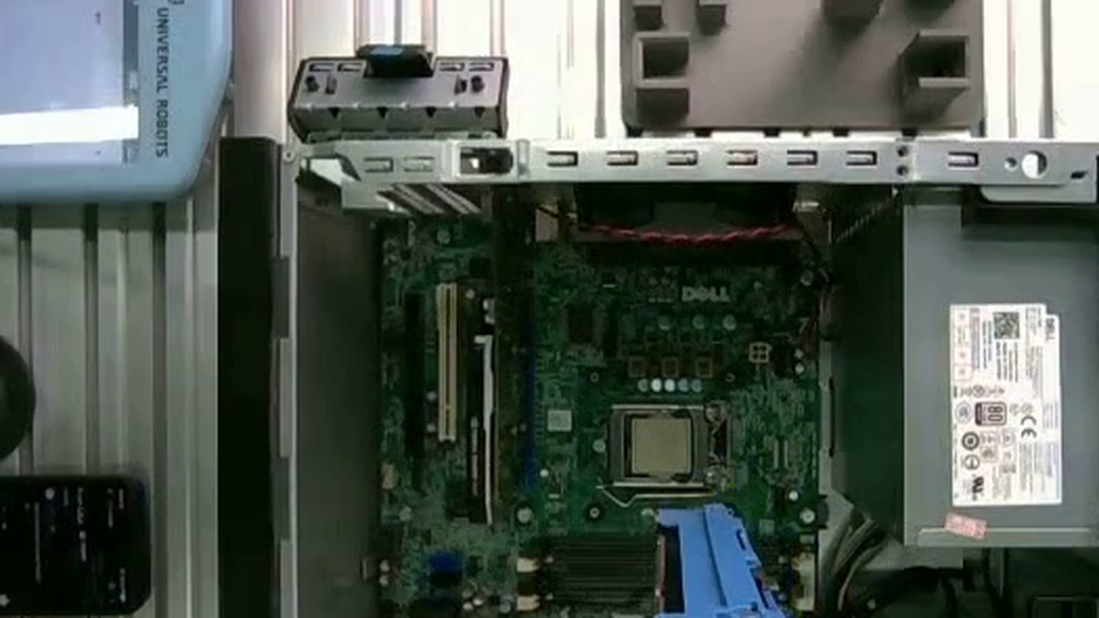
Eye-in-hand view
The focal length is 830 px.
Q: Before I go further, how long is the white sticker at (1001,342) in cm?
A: Somewhere around 7.7 cm.
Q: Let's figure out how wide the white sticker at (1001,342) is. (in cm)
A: It measures about 4.2 cm.
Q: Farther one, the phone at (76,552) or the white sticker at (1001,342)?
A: That would be the phone.
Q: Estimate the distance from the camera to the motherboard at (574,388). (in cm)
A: The motherboard at (574,388) sits about 45.8 cm away.
